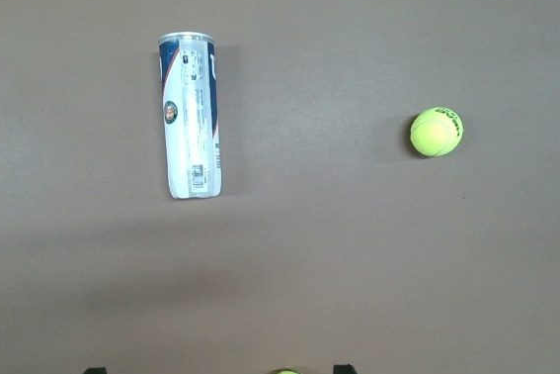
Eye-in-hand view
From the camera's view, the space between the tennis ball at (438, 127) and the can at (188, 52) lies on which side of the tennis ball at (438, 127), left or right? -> left
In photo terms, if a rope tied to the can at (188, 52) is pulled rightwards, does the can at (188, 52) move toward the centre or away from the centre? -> toward the centre
